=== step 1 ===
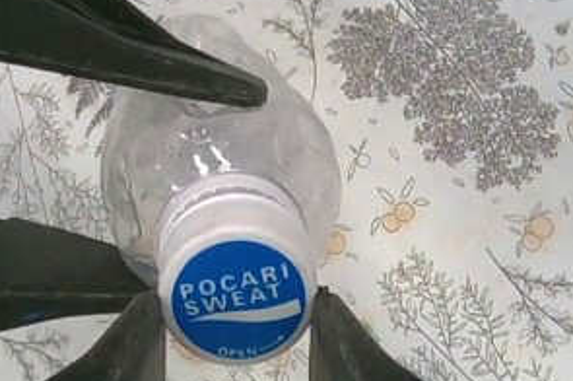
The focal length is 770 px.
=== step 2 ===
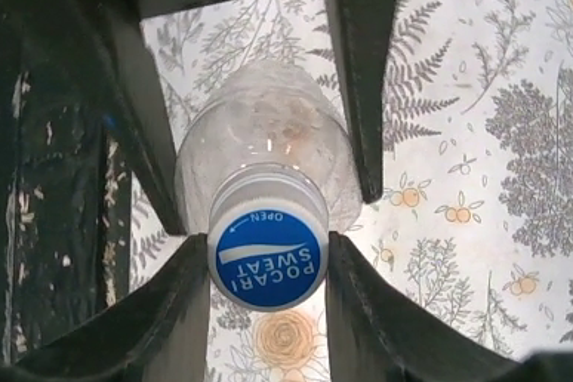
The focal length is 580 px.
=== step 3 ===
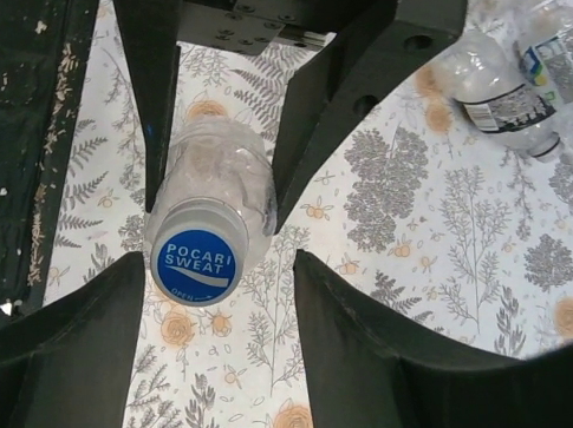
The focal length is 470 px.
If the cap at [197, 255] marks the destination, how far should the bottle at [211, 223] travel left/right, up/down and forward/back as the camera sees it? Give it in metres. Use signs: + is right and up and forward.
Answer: -0.004, -0.010, -0.001
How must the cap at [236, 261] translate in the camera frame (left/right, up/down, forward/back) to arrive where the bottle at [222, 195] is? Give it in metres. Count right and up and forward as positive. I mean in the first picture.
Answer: -0.003, +0.012, +0.009
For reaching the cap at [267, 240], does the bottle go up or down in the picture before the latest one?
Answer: down
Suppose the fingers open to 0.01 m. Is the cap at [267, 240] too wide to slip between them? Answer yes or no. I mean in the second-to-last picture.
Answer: Yes.
